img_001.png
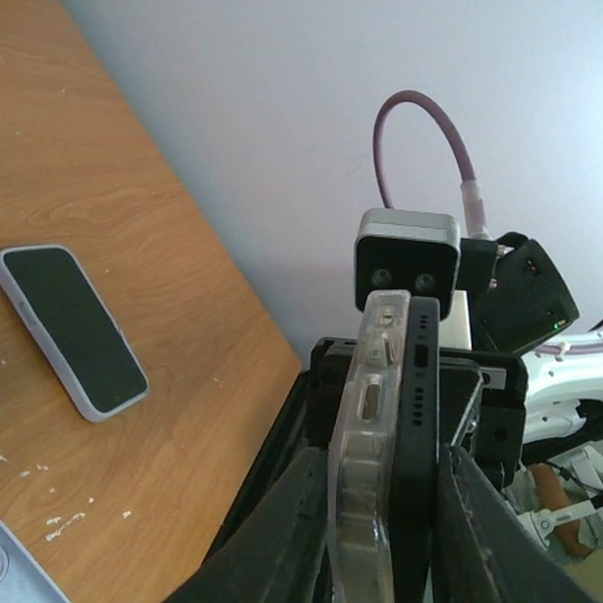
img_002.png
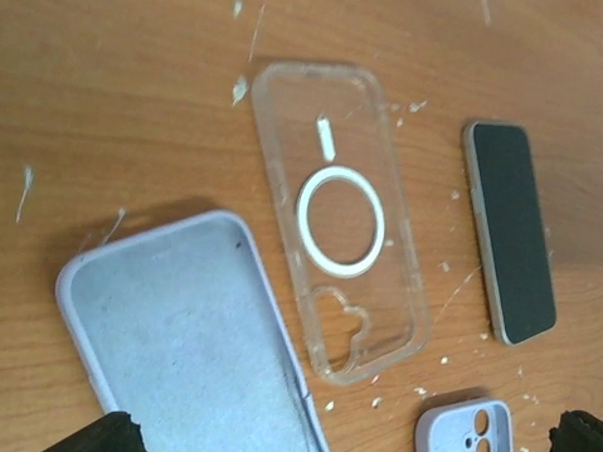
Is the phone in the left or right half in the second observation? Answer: right
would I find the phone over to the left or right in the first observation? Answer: left
